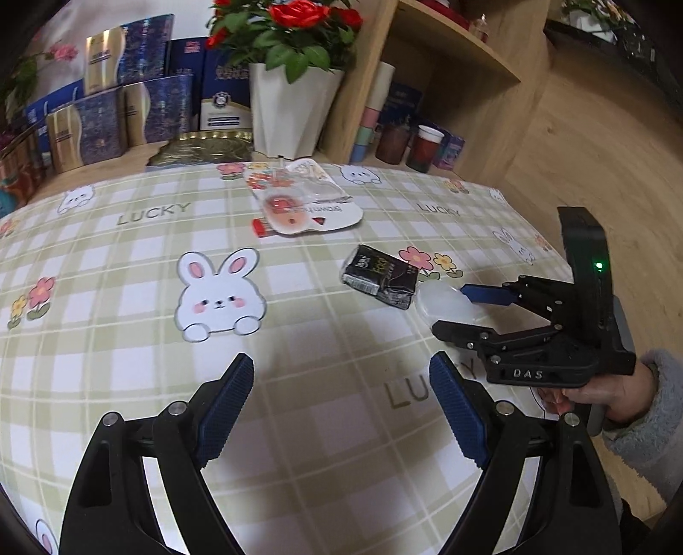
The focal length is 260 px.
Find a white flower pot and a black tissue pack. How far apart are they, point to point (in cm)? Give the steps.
White flower pot: pixel (286, 111), depth ~ 37.4 cm
Black tissue pack: pixel (380, 278), depth ~ 21.8 cm
Difference in the image plane ~ 31.6 cm
Depth difference = 37.4 - 21.8 = 15.6 cm
Total distance = sqrt(difference in the image plane**2 + depth difference**2) = sqrt(31.6**2 + 15.6**2) = 35.2 cm
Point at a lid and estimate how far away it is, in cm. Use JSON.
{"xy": [442, 301], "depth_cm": 24.1}
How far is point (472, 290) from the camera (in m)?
0.244
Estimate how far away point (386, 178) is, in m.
0.431
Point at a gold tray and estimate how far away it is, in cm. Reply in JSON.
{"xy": [205, 147], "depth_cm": 44.4}
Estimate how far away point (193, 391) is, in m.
0.135
